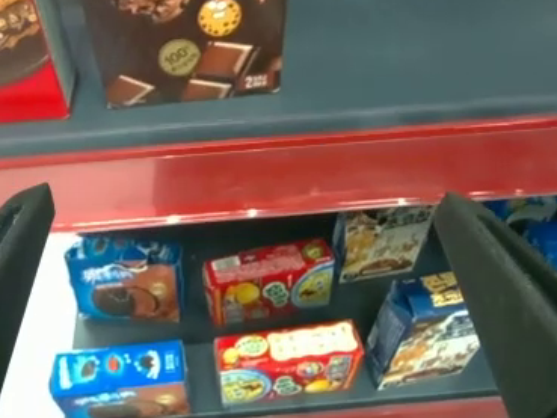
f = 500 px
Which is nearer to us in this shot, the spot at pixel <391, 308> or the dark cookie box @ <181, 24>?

the dark cookie box @ <181, 24>

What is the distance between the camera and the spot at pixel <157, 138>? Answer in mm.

~231 mm

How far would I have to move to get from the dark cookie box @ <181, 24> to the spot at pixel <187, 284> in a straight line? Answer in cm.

~42.7 cm

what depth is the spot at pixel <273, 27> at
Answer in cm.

~22.9 cm

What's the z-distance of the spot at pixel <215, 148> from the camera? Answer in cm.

~23.0 cm

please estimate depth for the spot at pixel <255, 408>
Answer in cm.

~51.2 cm

